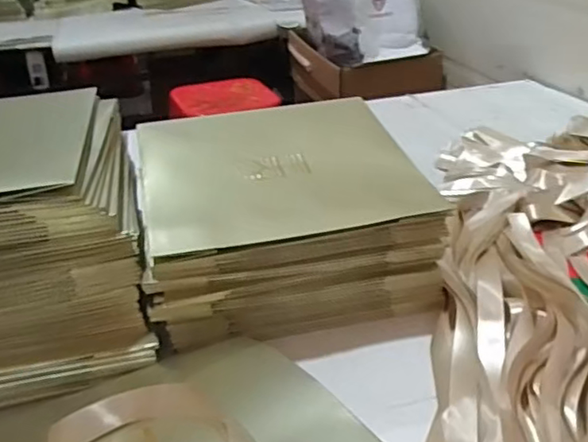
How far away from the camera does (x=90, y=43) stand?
202.5 centimetres

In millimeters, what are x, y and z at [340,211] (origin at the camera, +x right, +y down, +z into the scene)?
(50, -10, 640)

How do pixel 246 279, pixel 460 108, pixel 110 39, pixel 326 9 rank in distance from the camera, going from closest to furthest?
pixel 246 279 < pixel 460 108 < pixel 326 9 < pixel 110 39

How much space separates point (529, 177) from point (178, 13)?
1834mm

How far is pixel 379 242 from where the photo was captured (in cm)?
59.7

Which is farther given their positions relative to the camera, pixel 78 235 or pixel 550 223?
pixel 550 223

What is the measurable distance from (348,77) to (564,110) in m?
0.632

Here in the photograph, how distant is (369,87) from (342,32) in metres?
0.170

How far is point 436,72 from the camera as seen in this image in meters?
1.733

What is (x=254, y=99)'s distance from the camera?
1735 millimetres

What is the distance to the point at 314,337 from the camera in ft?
2.138

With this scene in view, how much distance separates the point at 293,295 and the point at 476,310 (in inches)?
7.46

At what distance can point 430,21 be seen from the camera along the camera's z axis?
6.166 feet

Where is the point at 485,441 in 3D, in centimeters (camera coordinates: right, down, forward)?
(16.2, 18.7, 50.2)

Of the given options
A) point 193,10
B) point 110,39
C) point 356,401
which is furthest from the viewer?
point 193,10

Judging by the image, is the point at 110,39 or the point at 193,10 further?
the point at 193,10

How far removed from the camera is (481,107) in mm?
1256

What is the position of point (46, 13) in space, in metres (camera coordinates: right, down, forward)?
(-0.961, -0.804, 2.305)

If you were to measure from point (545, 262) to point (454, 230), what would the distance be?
4.65 inches

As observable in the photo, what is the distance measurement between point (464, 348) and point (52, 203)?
408 mm

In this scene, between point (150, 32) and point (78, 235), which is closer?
point (78, 235)

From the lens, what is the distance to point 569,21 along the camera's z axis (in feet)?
4.286

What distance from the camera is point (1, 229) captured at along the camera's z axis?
52.9 cm
